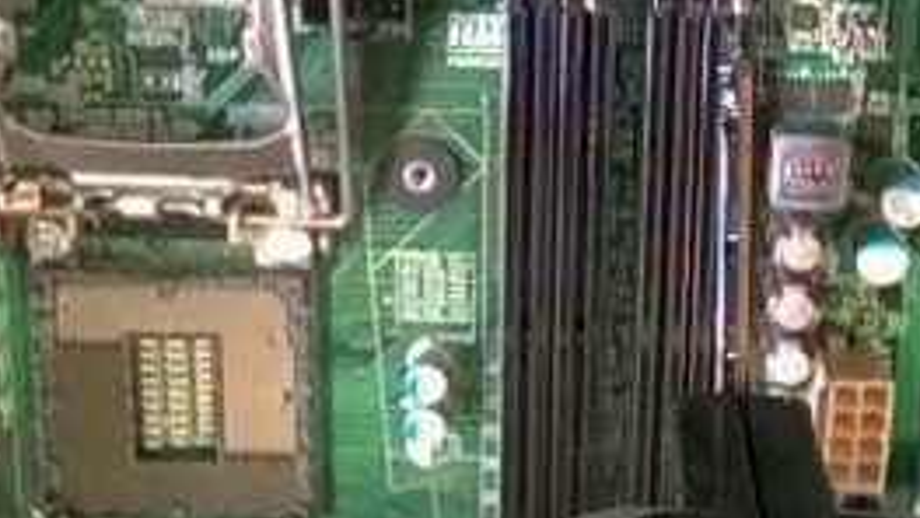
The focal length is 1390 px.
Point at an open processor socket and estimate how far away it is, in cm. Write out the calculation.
Pixel: (159, 414)
Opposite edges: (47, 397), (309, 397)
Size in pixels = 309 - 47 = 262 px
Real size ≈ 4.0 cm
Depth = focal length · real size / size in pixels = 1390 · 4.0 / 262 = 21.2 cm
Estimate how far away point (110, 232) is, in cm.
20.7
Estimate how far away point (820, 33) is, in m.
0.20
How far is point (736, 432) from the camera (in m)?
0.16
